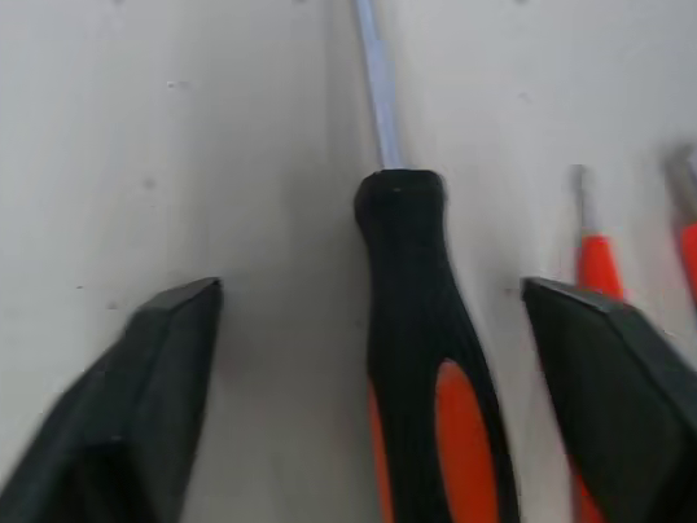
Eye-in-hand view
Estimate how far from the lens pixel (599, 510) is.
3.0 inches or so.
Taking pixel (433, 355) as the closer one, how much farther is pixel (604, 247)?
Something like 1.1 inches.
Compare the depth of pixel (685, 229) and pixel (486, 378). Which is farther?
Pixel (685, 229), it's more distant.
